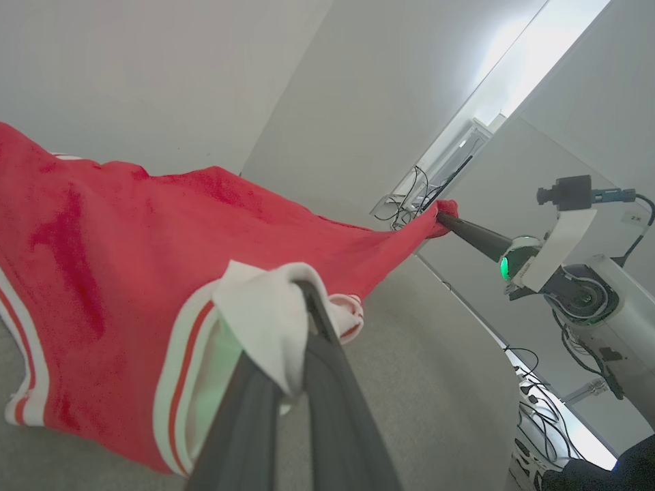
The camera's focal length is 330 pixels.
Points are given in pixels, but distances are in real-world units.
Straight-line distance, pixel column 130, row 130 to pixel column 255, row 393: 553mm.
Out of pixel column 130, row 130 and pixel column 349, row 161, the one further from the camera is pixel column 349, row 161.
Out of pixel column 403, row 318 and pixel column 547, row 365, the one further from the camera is pixel column 547, row 365.
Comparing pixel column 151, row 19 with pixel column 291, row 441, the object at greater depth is pixel column 151, row 19.
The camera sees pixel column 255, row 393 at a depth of 64mm.
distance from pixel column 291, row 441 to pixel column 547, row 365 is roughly 1365mm
